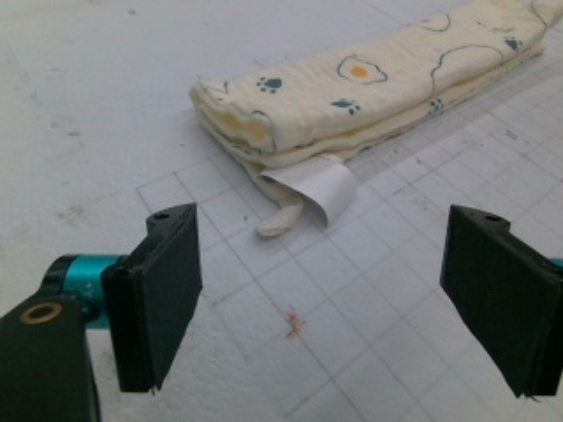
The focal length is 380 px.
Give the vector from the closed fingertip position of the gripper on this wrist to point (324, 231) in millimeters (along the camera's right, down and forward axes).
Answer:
(9, 2, 63)

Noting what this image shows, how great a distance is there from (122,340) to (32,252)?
0.366 feet

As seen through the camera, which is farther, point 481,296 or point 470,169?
point 470,169

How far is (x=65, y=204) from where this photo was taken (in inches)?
6.76

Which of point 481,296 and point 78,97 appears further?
point 78,97

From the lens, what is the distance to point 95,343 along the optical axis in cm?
12.0

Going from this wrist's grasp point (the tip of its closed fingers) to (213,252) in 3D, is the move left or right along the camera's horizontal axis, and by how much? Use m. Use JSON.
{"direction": "left", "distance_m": 0.040}

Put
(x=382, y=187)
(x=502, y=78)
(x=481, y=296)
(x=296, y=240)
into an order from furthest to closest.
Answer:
(x=502, y=78) > (x=382, y=187) > (x=296, y=240) > (x=481, y=296)

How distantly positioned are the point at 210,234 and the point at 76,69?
154 mm

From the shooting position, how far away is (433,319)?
15.3cm

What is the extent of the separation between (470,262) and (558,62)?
31.4cm

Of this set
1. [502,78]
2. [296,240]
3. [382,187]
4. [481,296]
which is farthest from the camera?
[502,78]

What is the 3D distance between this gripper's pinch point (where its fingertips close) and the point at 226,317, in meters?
0.056

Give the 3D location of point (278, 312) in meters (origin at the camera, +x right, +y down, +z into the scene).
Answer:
(-0.001, 0.039, 0.149)

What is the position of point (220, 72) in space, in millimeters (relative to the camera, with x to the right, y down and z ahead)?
(-40, -91, 251)

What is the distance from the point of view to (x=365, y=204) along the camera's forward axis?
7.43 inches

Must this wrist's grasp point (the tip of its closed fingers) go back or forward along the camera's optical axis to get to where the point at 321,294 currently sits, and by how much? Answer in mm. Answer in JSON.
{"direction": "forward", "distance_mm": 42}

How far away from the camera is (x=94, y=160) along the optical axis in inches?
7.49

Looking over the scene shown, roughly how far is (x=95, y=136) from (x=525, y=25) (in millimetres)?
308

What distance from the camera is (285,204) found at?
0.589 feet

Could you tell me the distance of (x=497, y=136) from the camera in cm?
23.6

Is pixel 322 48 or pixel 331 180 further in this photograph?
pixel 322 48

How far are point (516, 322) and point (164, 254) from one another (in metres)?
0.072

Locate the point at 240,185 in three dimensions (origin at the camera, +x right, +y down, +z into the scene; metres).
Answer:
(-0.020, -0.013, 0.189)

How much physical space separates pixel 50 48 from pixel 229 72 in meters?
0.118

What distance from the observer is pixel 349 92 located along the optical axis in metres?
0.208

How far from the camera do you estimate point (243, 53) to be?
10.61 inches
